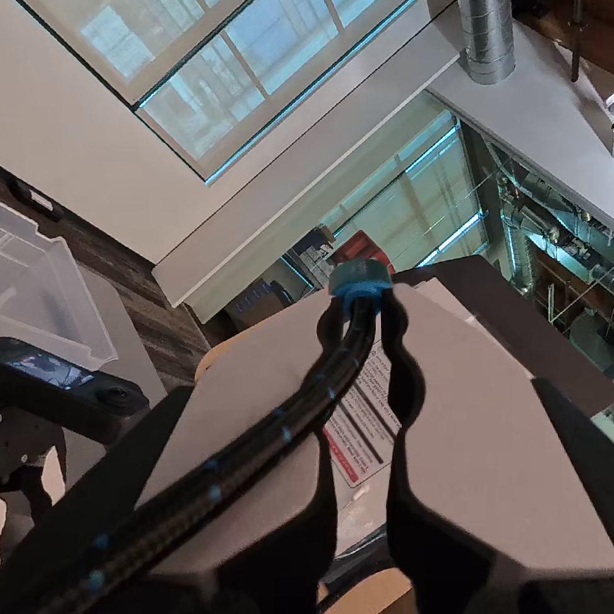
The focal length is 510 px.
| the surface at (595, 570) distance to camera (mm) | 58 |
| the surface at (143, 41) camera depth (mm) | 2998 |
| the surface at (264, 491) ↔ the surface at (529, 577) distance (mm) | 38 |
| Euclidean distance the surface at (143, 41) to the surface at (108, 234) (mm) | 1206 |
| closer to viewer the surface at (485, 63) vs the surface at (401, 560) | surface at (401, 560) |
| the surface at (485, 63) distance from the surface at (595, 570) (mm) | 3793 |
